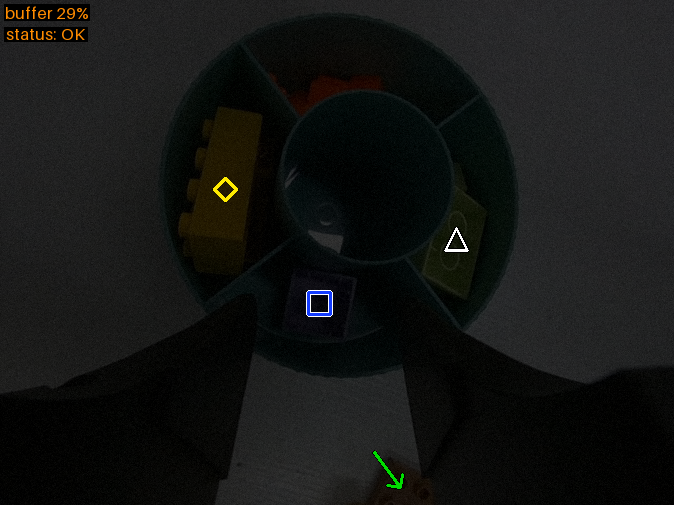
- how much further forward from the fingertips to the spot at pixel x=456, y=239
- Estimated 4.4 centimetres.
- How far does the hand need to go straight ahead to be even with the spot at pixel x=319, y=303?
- 1.6 centimetres more.
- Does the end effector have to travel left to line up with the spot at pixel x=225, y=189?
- yes
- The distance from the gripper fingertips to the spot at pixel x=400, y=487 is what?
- Something like 16.9 centimetres.
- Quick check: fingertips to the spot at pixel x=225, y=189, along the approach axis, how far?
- Estimated 3.9 centimetres.
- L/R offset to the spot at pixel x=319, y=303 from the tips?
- 0.3 centimetres left, roughly.
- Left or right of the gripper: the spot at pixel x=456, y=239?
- Right, as far as I can tell.
